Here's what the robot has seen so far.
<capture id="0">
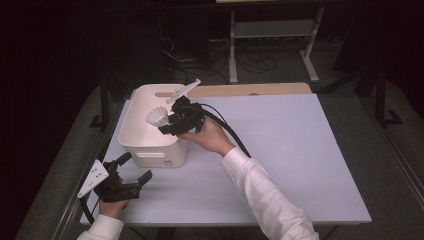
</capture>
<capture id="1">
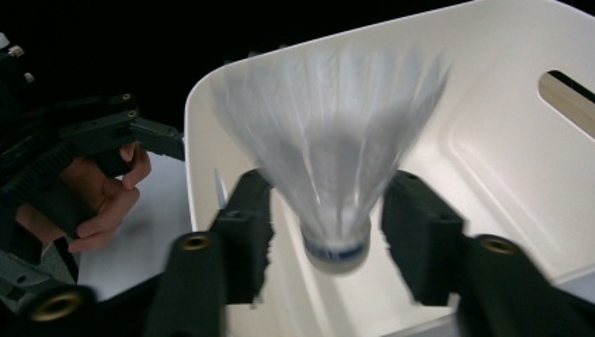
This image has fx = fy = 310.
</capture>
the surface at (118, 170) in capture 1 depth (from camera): 23 cm.
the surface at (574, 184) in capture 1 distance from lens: 23 cm.
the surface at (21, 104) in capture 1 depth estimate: 18 cm.
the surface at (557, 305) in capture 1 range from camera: 5 cm.
